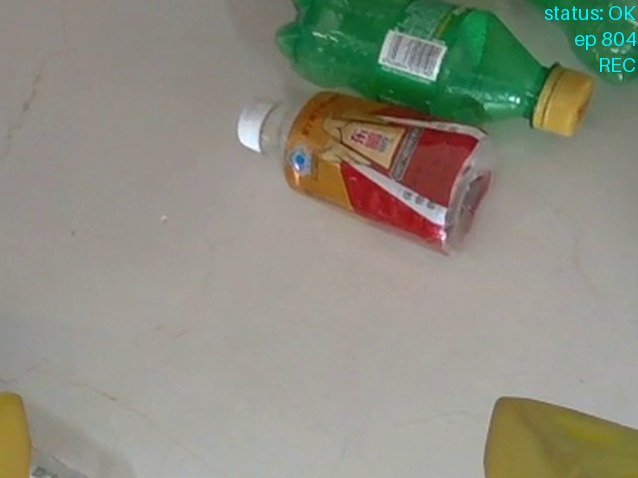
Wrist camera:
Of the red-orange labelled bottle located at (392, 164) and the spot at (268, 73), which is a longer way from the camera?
the spot at (268, 73)
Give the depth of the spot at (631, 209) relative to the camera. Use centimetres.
33.9 centimetres
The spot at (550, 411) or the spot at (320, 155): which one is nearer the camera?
the spot at (550, 411)
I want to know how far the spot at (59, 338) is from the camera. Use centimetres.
42.9 centimetres
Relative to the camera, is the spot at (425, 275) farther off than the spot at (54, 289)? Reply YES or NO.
NO
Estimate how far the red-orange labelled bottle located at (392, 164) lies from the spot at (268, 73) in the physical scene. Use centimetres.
14.1 centimetres
